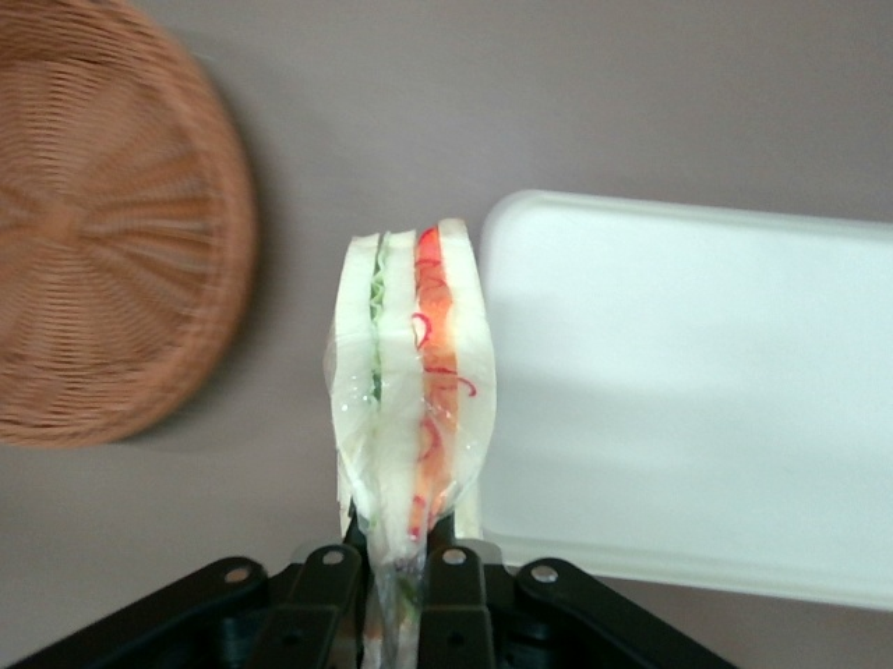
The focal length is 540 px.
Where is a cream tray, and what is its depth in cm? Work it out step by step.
Pixel: (696, 389)
Opposite edges: (671, 583), (707, 207)
Span in the image = sqrt((707 - 671)**2 + (583 - 207)**2) = 378 px
Real span ~ 27.3 cm
Distance from the camera = focal length * real span / span in the image = 540 * 27.3 / 378 = 39.0 cm
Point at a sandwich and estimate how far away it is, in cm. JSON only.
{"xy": [410, 404], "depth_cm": 15.0}
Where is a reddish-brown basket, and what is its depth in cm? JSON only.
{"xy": [96, 223], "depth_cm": 36.8}
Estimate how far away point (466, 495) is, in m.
0.142
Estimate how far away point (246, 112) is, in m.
0.367
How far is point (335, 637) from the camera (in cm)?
8.8
